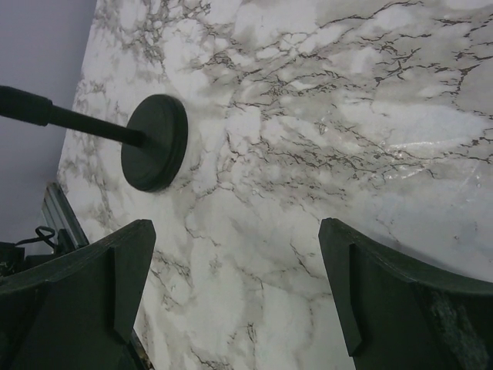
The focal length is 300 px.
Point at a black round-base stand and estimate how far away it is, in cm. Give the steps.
Location: (151, 165)
Edge pixels: (143, 191), (166, 96)
Apparent size = sqrt((166 - 143)^2 + (191 - 96)^2) = 98 px
True size ≈ 10.6 cm
Distance = focal length * true size / apparent size = 300 * 10.6 / 98 = 32.4 cm
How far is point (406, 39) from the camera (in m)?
0.163
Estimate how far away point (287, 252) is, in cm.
20.3
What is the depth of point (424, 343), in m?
0.063
